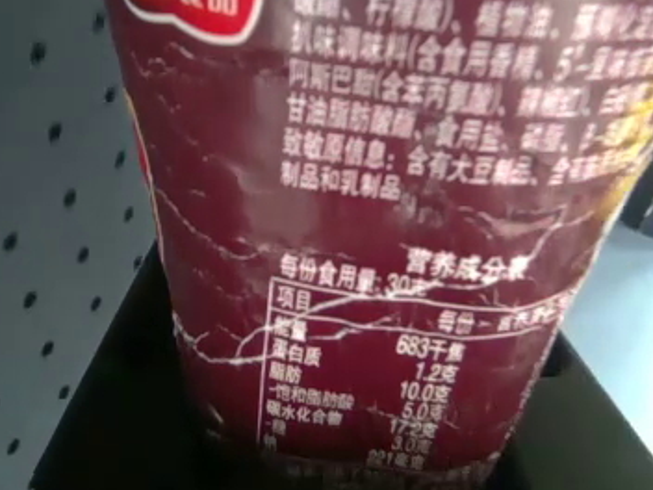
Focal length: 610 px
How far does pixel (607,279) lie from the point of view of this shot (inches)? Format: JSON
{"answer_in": 18}
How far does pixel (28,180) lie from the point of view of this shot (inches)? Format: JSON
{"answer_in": 6}
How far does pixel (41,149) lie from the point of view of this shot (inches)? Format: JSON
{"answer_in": 6}
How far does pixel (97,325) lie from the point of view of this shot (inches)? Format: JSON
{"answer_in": 9}
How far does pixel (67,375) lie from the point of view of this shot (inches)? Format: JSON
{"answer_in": 8}
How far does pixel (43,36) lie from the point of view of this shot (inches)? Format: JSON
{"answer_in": 6}
